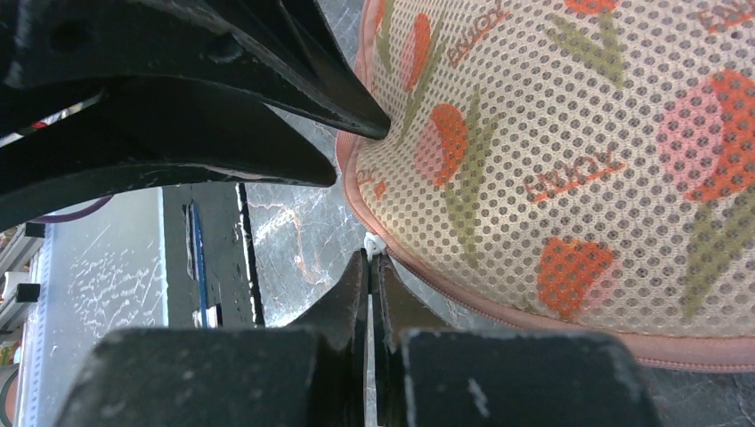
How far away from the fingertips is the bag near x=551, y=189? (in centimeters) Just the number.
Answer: 7.3
